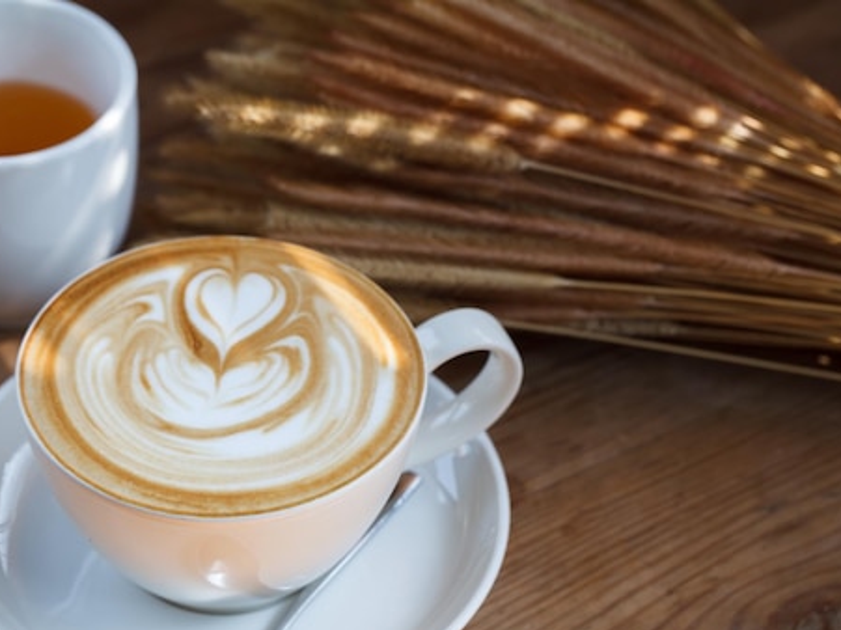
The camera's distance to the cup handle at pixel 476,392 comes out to 64.3 centimetres.
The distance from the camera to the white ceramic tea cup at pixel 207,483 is 58.6 centimetres.
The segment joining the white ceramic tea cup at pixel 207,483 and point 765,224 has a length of 19.3 centimetres.
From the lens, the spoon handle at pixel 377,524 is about 65.1 centimetres away.
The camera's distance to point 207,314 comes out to 63.4 centimetres.
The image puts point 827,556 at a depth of 65.8 centimetres.
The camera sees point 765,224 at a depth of 67.7 centimetres.
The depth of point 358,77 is 70.0 centimetres.
